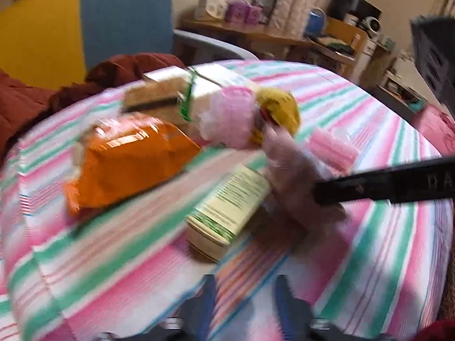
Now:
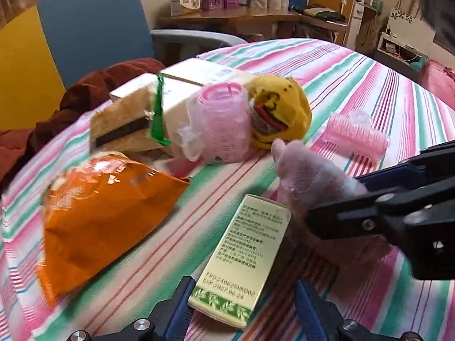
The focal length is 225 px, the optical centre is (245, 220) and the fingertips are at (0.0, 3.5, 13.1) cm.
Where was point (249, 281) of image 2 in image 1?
[235, 215]
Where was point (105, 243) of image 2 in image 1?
[129, 178]
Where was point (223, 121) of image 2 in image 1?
[234, 114]
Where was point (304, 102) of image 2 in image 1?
[296, 112]
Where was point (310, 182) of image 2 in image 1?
[292, 163]
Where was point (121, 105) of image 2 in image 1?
[158, 85]
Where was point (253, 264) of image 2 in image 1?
[240, 206]
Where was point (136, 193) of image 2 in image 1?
[165, 144]
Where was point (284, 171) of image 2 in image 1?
[273, 153]
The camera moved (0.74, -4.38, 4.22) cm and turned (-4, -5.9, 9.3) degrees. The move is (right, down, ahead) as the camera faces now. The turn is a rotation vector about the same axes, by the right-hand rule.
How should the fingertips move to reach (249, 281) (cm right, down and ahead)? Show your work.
In image 1: (235, 215)
Lens distortion: small
Without the rotation = (235, 215) rotated by (4, 5.9, -9.3) degrees = (256, 199)
Shift in y = 199 - 281 = -82 px
Pixels from centre = 199 - 220 = -21 px
Depth = (focal length * move down - pixels from centre * move ahead) / shift = (225 * (-4.38) - (-21) * 4.22) / (-82) = (-985.5 - (-88.62)) / (-82) = -896.88 / (-82) = 10.9 cm
Right of the camera = (x - centre x) * depth / focal length = (249 - 245) * 10.9 / 225 = 0.2 cm
Down from the camera = (y - centre y) * depth / focal length = (281 - 220) * 10.9 / 225 = 3.0 cm
Offset = (right, down, depth) - fingertips = (0.2, 3.0, 10.9) - (0.0, 3.5, 13.1) = (0.2, -0.5, -2.2) cm
Would closing now pinch that exact spot? maybe
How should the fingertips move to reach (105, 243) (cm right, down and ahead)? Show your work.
In image 1: (129, 178)
Lens distortion: too large to triangulate
Estimated depth ≈ 11.4 cm
Right of the camera ≈ -8.3 cm
Down from the camera ≈ 1.3 cm
Offset = (right, down, depth) - fingertips = (-8.3, 1.3, 11.4) - (0.0, 3.5, 13.1) = (-8.3, -2.2, -1.7) cm
Would closing now pinch that exact spot? no
